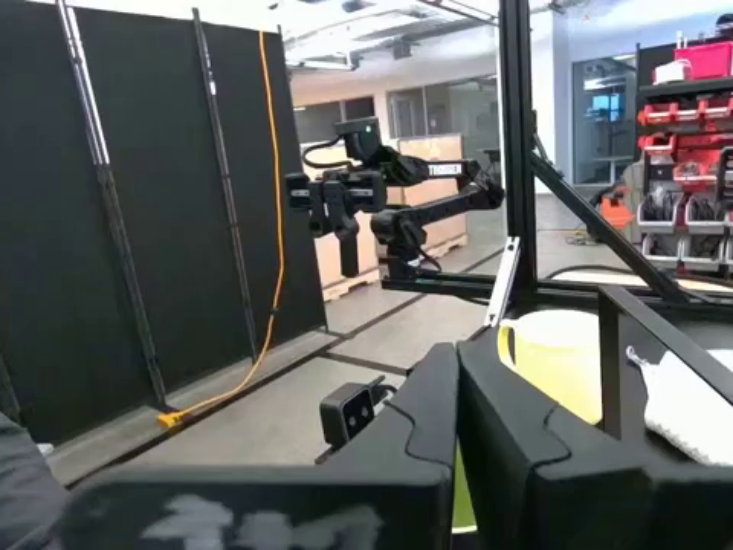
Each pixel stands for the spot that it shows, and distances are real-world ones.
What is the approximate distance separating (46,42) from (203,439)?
1.507m

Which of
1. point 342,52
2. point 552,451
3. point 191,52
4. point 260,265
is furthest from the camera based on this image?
point 342,52

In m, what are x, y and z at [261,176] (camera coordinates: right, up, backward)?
(-0.478, 0.454, -2.327)

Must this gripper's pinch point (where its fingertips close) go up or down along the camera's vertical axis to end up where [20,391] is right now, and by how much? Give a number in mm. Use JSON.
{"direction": "down", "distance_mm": 374}

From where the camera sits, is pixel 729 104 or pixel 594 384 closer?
pixel 594 384

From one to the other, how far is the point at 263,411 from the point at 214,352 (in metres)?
0.353

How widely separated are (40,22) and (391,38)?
362.5 cm

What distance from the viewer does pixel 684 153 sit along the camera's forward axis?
1968mm

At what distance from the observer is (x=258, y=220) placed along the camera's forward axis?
92.54 inches

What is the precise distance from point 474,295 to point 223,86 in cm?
172.2

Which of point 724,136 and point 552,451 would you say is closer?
point 552,451

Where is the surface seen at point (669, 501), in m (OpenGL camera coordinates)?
(0.021, -0.016, -0.033)

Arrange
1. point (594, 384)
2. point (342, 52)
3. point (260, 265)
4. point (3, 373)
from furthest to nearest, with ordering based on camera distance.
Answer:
point (342, 52) > point (260, 265) > point (3, 373) > point (594, 384)

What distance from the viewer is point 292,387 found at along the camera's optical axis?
7.736 feet

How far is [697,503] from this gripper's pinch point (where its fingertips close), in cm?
7.5

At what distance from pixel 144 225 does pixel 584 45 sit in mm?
3957

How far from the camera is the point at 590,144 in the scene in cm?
427.5

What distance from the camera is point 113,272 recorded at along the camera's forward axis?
1915 millimetres

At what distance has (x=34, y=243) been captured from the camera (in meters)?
1.724

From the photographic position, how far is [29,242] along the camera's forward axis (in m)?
1.717

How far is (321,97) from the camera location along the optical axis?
16.406ft

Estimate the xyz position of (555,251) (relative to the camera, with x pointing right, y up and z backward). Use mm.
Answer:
(1314, 165, -3351)

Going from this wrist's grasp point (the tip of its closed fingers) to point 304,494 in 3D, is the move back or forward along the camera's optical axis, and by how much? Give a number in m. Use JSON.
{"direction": "back", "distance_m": 0.073}

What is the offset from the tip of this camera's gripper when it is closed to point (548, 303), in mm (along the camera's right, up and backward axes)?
(261, -24, -630)

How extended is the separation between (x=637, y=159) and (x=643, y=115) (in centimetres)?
29.6

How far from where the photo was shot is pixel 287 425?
203.6 cm

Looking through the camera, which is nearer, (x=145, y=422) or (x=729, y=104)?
(x=729, y=104)
